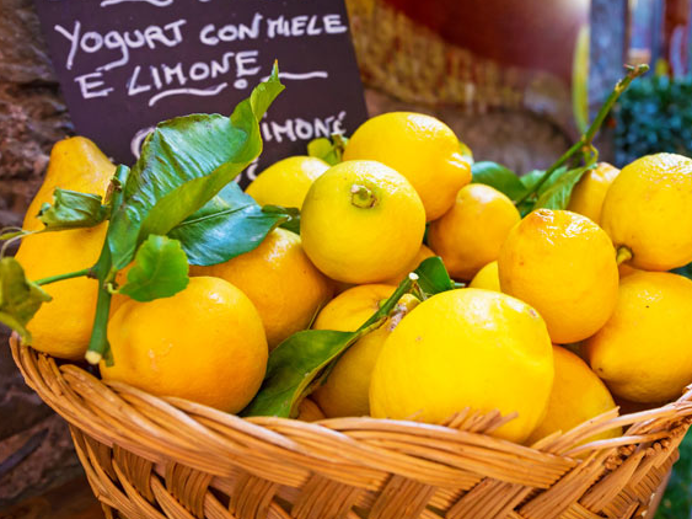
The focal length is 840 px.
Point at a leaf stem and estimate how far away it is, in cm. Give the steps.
Location: (103, 281)
Opposite edges: (94, 362), (121, 165)
Size in the image = sqrt((121 - 94)^2 + (362 - 165)^2) = 199 px
Physical size: about 8.8 cm
Depth = focal length * physical size / size in the image = 840 * 8.8 / 199 = 37.1 cm
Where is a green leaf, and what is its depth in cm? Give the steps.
Location: (187, 169)
Opposite edges: (111, 242), (278, 80)
Size in the image = sqrt((278 - 111)^2 + (242 - 80)^2) = 233 px
Physical size: about 12.0 cm
Depth = focal length * physical size / size in the image = 840 * 12.0 / 233 = 43.3 cm
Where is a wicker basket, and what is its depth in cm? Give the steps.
Location: (360, 475)
Opposite edges: (80, 460), (660, 480)
Size in the image = sqrt((660 - 80)^2 + (480 - 460)^2) = 580 px
Physical size: about 26.0 cm
Depth = focal length * physical size / size in the image = 840 * 26.0 / 580 = 37.7 cm
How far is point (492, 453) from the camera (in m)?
0.359
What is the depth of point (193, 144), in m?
0.446
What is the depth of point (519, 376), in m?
0.377
